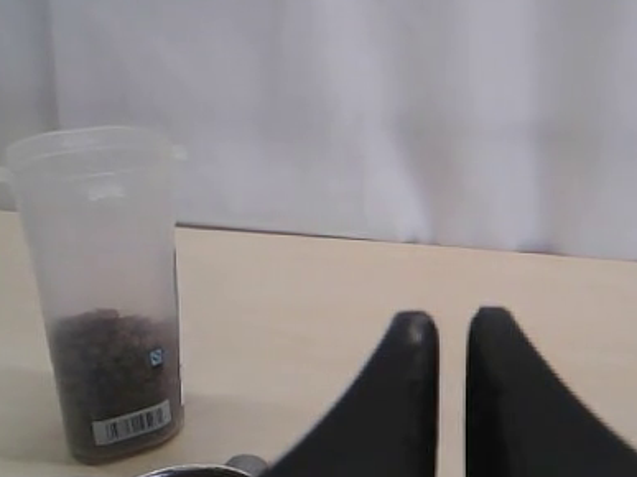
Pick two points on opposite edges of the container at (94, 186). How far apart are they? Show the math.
Physical span ≈ 17.7 cm
Opposite edges: (73, 129), (161, 441)
Span in pixels = √((161 - 73)² + (441 - 129)²) = 324 px
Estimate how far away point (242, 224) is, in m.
0.712
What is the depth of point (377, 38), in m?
0.631
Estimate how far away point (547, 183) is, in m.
0.666
